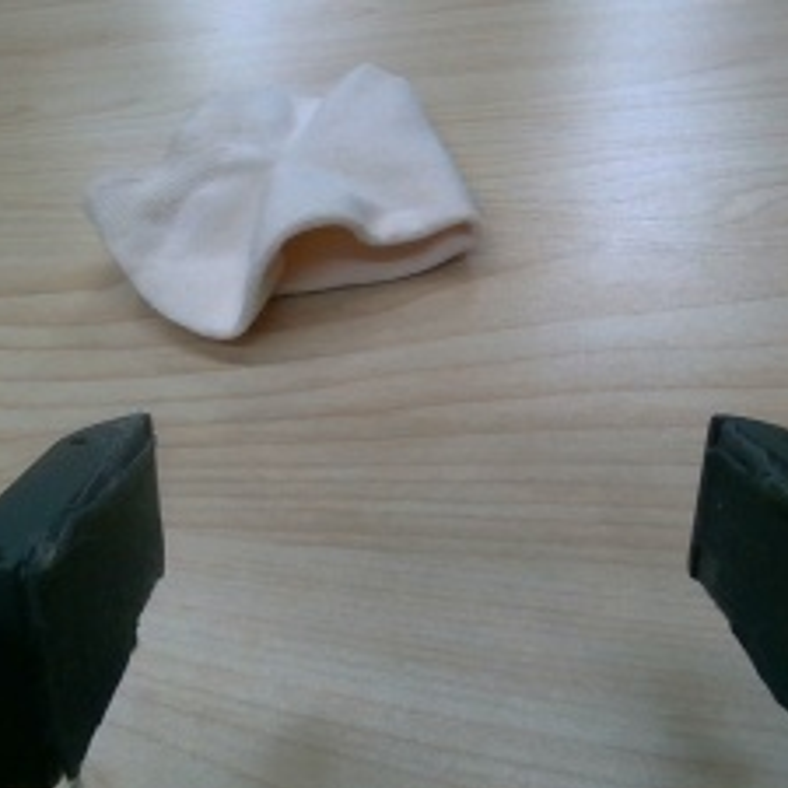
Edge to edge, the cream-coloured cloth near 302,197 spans 3.5 in.
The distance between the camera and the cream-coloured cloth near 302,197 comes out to 7.0 in.
